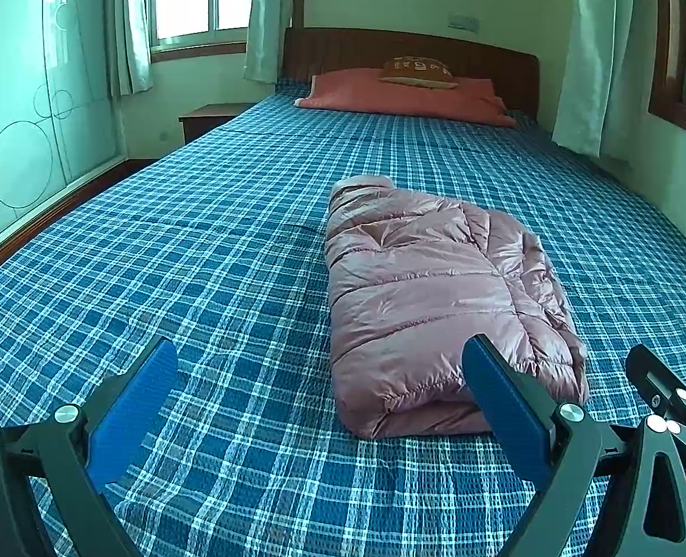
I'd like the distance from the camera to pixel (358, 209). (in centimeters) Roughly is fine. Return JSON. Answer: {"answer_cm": 44}
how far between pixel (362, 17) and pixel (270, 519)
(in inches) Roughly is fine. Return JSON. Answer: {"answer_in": 77}
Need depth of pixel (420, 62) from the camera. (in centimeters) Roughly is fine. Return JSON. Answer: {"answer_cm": 135}
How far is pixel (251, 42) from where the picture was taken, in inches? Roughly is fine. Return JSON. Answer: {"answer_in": 55}
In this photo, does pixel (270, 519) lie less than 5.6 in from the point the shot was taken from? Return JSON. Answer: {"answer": false}
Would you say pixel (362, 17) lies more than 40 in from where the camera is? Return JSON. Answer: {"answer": true}
